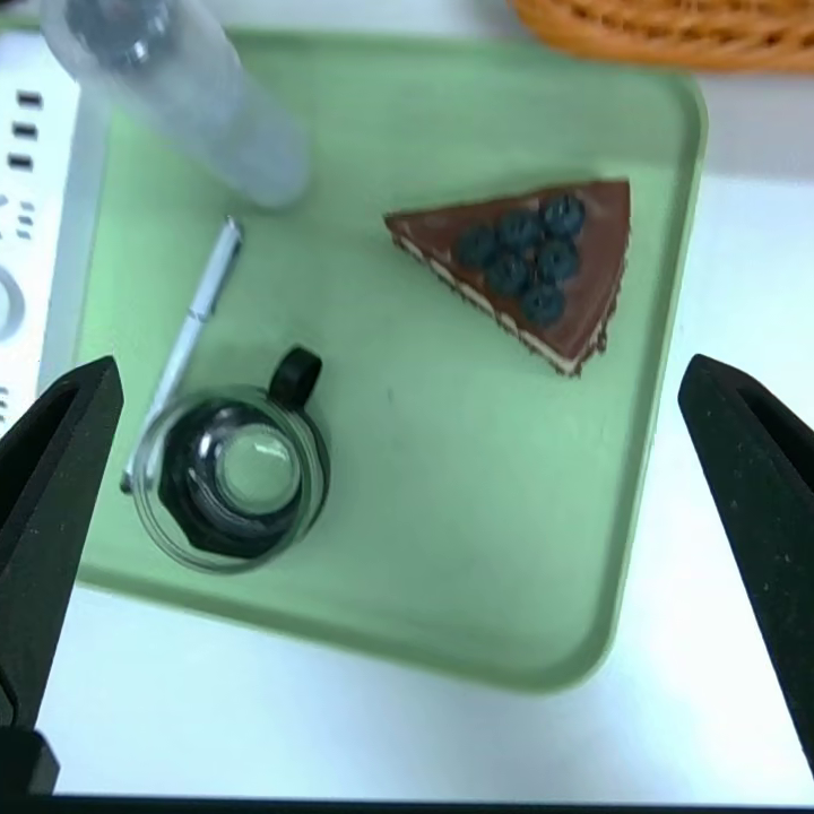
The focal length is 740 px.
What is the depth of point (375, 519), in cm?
32.9
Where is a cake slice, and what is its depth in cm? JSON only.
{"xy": [522, 250], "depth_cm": 27.1}
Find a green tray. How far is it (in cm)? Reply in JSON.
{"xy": [451, 574], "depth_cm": 32.2}
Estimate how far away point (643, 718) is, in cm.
30.5
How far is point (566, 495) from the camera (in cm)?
31.1
